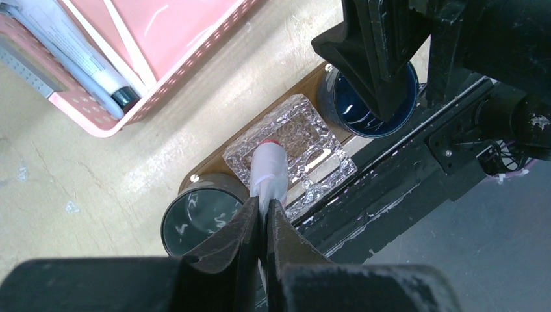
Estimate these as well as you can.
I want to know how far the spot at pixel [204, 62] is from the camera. 14.0 inches
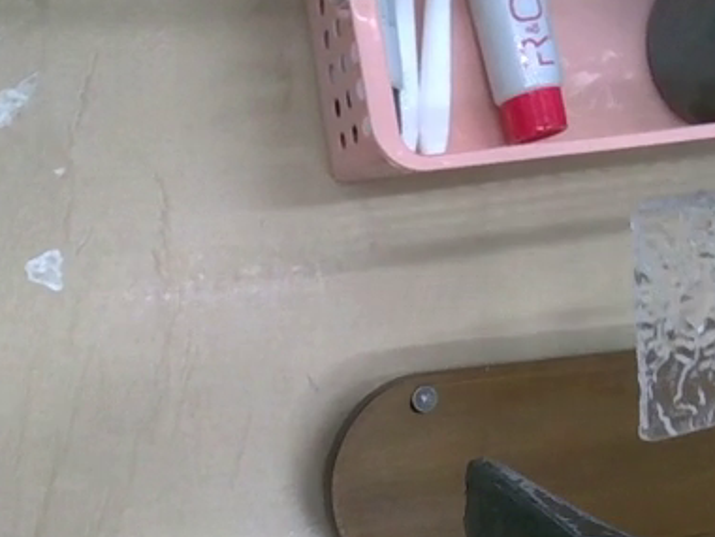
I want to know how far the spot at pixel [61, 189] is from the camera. 13.2 inches
